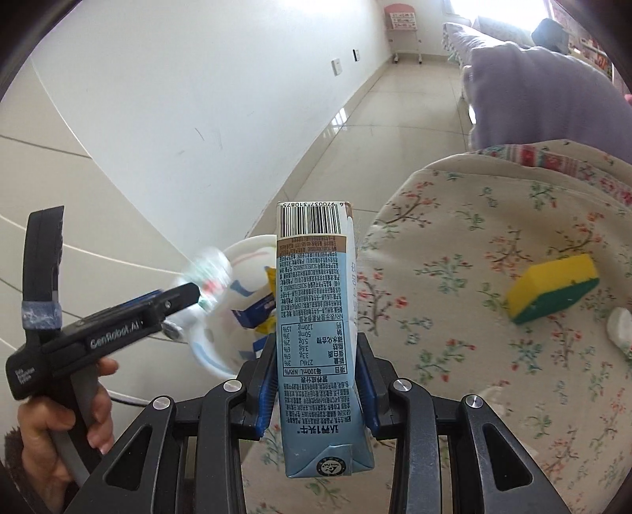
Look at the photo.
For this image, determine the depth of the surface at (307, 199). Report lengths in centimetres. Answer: Its depth is about 80 cm.
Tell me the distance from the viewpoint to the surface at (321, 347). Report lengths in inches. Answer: Approximately 4 in.
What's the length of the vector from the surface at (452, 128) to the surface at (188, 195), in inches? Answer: ~44 in
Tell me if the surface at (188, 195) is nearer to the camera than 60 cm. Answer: yes
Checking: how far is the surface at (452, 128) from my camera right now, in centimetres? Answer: About 85 cm.
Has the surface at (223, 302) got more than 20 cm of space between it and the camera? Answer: yes
